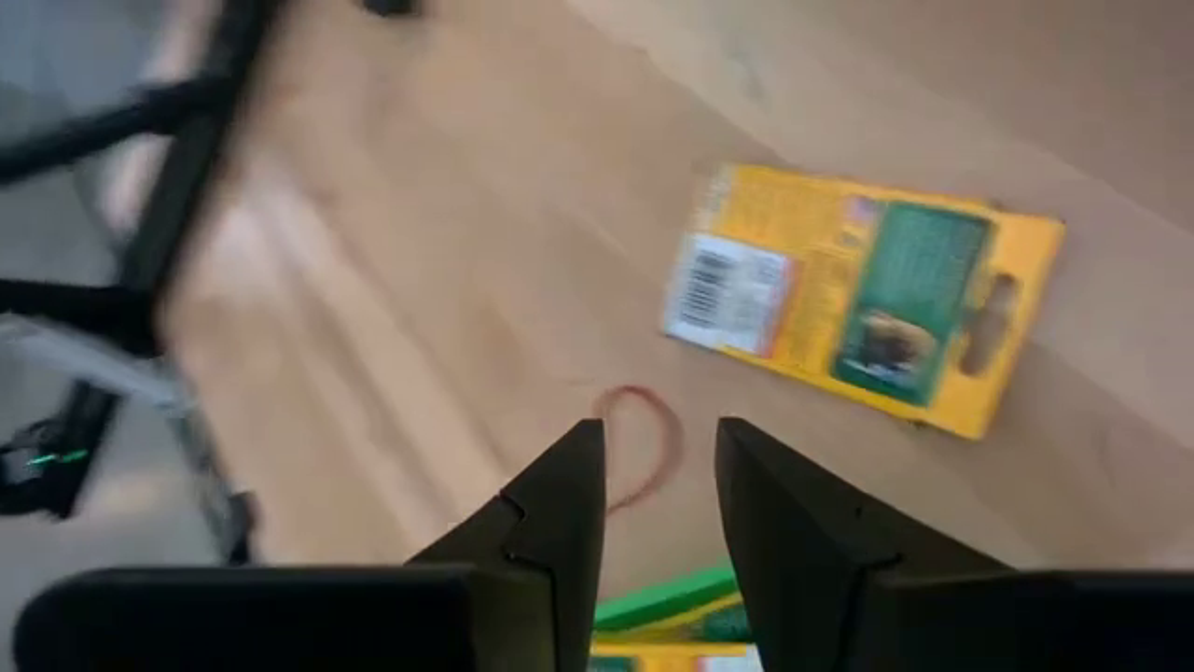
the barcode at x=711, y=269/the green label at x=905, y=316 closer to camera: the green label
